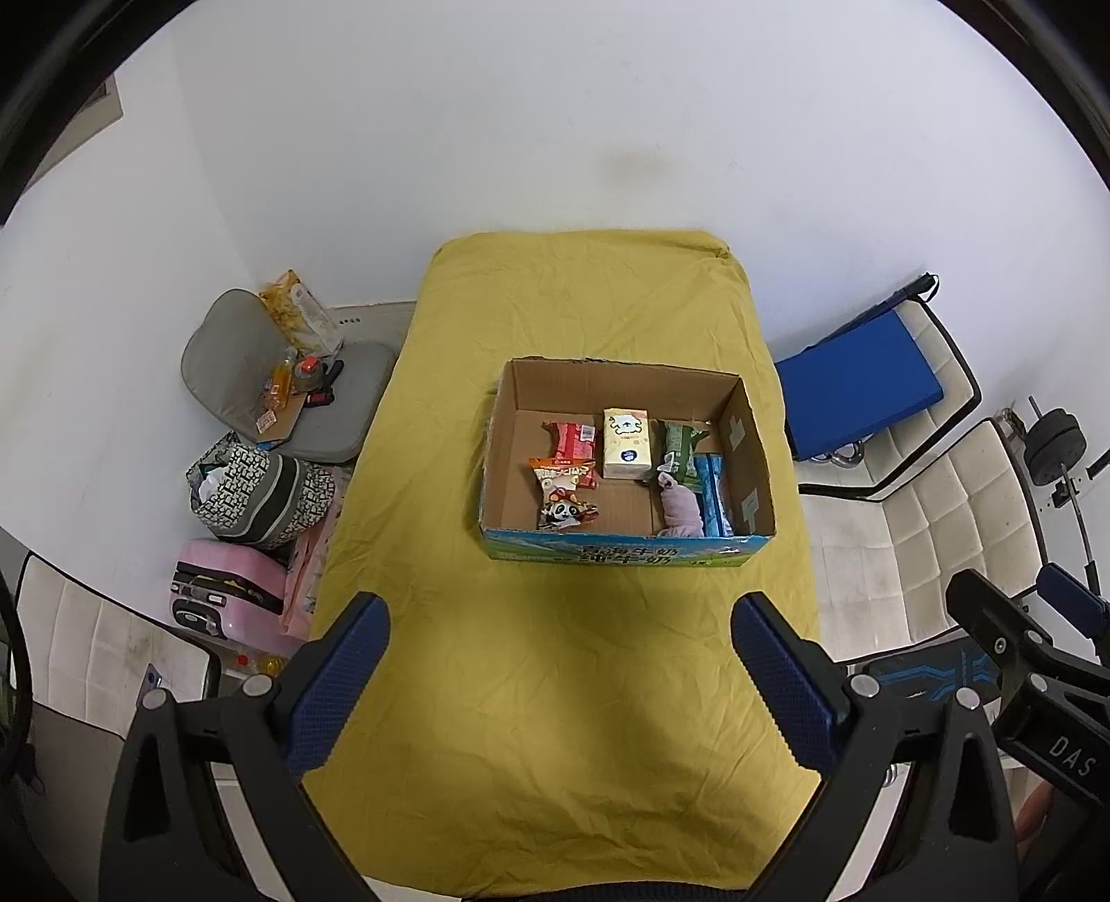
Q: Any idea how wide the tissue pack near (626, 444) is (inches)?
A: 2.4
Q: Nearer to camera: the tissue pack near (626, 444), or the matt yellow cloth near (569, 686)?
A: matt yellow cloth
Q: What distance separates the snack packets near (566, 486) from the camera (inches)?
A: 19.2
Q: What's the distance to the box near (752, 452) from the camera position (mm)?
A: 490
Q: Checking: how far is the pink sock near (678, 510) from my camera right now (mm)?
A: 492
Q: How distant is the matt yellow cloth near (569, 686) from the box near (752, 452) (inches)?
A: 13.8
